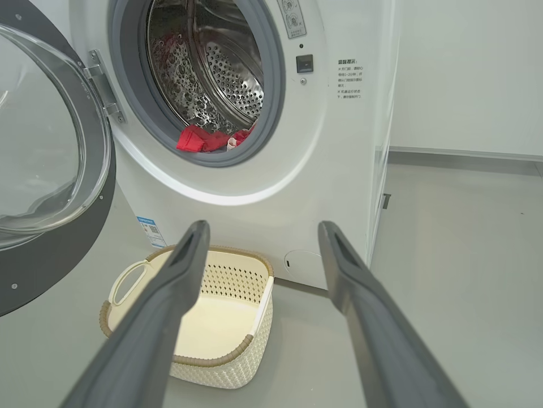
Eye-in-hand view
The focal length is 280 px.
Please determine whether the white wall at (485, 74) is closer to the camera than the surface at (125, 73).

no

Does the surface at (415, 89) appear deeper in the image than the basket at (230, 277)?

yes

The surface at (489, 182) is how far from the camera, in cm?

Somewhere near 88.7 cm.

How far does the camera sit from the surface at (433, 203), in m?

Looks like 0.829 m.

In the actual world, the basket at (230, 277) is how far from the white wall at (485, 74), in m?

Best guess: 0.852 m.

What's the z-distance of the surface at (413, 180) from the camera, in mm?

The surface at (413, 180) sits about 943 mm away.

